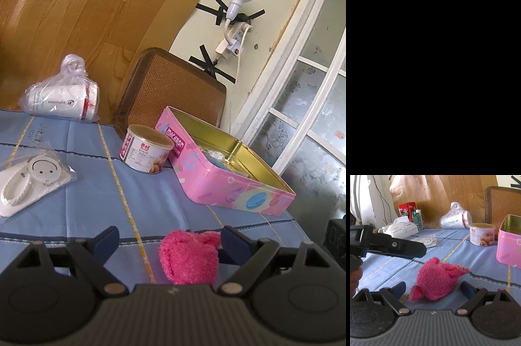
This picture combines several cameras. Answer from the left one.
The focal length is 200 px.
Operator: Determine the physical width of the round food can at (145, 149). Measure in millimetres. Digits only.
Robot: 75
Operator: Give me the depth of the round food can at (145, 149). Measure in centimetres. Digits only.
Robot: 29.7
